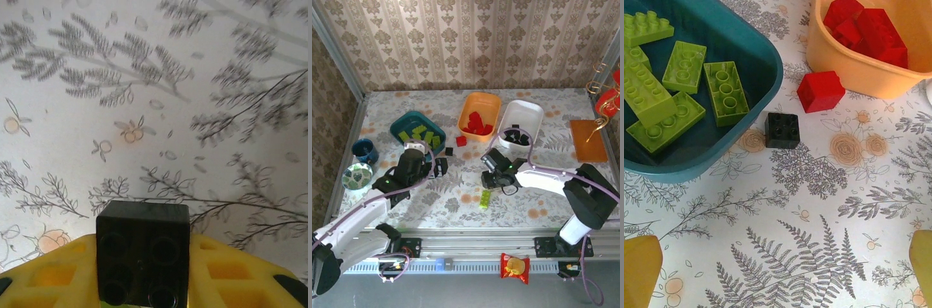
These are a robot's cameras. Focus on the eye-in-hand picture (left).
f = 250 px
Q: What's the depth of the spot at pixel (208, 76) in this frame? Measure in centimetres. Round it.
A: 11 centimeters
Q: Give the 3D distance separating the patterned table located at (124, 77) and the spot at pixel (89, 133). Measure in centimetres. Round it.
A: 3 centimeters
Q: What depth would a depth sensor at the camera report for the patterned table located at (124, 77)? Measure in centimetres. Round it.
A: 11 centimeters
